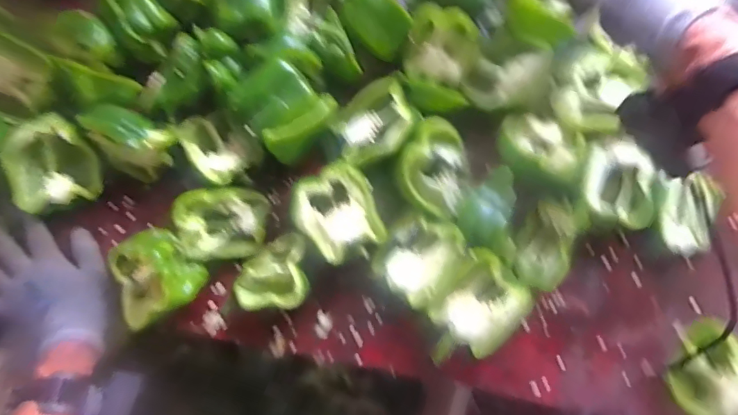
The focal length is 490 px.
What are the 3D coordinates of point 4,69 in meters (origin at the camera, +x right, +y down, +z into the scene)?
(-0.421, -0.160, 0.570)

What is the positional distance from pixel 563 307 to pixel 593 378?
0.238ft

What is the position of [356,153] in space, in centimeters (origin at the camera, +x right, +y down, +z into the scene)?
(-1.3, -5.6, 50.9)

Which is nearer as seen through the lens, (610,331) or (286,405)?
(610,331)

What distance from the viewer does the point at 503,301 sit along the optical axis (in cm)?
46.7

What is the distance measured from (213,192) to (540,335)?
14.37 inches

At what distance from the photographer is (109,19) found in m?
0.55

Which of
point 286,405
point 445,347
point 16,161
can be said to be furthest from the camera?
point 286,405

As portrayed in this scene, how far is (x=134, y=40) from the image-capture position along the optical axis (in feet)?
1.81

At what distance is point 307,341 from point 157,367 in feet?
1.21

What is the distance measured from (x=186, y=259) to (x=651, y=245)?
47.3cm

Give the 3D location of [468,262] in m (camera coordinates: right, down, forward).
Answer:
(0.094, 0.052, 0.464)

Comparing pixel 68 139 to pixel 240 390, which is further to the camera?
pixel 240 390

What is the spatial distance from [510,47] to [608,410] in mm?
393

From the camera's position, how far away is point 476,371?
522 millimetres

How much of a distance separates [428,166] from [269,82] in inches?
7.11

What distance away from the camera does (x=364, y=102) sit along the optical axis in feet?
1.73

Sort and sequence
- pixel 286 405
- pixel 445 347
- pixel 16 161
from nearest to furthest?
1. pixel 445 347
2. pixel 16 161
3. pixel 286 405

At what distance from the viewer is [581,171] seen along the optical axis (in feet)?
1.60

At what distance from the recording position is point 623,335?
1.659ft

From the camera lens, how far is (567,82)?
0.52 metres

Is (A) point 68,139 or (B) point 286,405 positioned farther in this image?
(B) point 286,405

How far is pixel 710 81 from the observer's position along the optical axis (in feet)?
1.05
